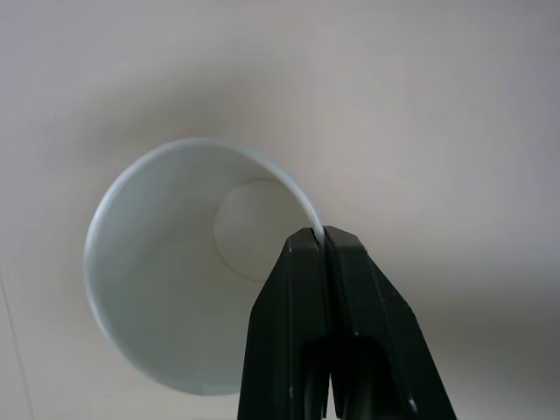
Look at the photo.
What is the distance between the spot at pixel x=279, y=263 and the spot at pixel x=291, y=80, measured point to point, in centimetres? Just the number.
15.1
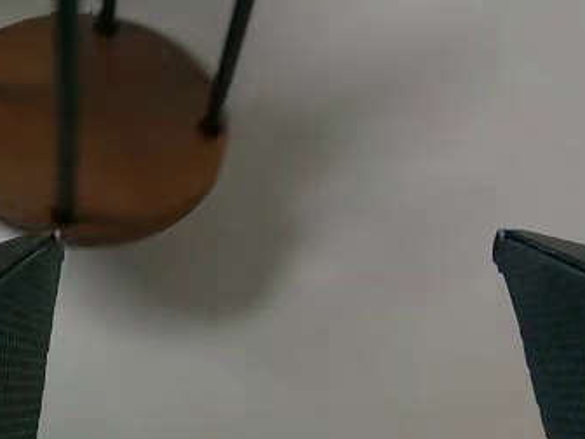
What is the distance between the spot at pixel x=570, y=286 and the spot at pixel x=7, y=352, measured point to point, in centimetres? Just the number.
6.7
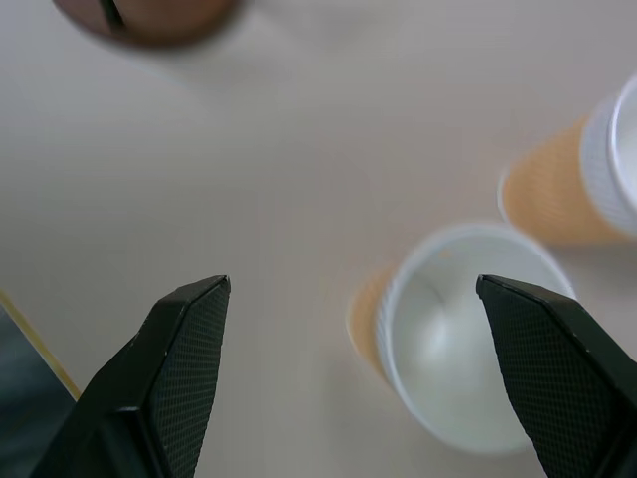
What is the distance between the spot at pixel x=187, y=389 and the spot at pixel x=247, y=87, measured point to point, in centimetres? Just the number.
18.3
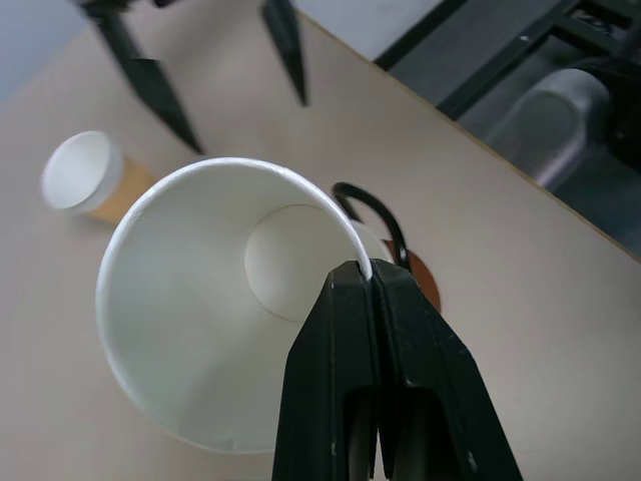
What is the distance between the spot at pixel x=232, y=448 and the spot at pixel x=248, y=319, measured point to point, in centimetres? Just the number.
6.5
